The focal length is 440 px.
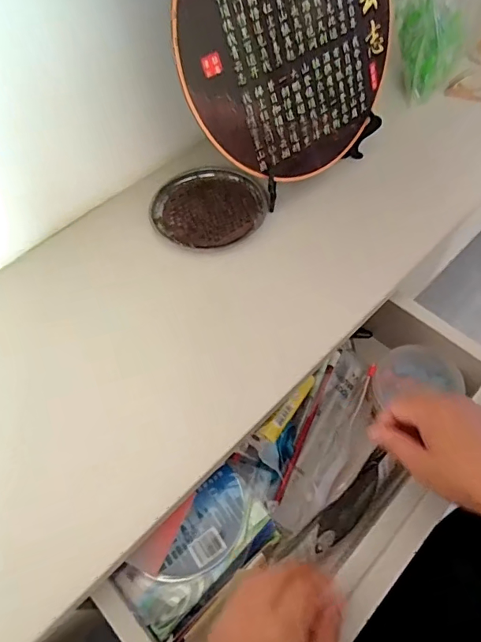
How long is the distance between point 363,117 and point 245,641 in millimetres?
594

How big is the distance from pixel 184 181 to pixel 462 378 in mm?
448

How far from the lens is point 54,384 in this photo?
539 millimetres

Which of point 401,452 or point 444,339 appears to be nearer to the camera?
point 401,452

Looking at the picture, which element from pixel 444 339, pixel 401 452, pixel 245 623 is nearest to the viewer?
pixel 245 623

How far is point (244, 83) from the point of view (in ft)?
1.560

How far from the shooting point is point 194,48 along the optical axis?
43.4 centimetres

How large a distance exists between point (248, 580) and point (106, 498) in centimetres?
25.0

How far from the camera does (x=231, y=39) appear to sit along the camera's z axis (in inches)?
17.67

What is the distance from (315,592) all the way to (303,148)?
475 millimetres

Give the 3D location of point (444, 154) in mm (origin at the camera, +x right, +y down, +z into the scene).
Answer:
(356, -291, 777)

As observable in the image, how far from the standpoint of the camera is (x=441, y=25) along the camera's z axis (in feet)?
2.302

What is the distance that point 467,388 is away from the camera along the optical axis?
538 millimetres

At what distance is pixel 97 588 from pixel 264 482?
0.592 feet

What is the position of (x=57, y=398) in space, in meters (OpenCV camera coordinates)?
(-0.220, 0.093, 0.534)

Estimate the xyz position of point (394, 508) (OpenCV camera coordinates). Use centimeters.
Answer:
(15.2, 18.4, 43.7)

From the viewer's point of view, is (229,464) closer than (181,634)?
No

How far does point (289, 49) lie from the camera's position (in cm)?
48.9

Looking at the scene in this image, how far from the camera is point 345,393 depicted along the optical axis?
0.571m

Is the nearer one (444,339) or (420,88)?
(444,339)

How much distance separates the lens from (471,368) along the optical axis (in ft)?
1.746

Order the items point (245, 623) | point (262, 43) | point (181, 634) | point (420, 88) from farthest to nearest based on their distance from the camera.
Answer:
1. point (420, 88)
2. point (262, 43)
3. point (181, 634)
4. point (245, 623)

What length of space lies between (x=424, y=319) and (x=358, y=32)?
0.361 meters
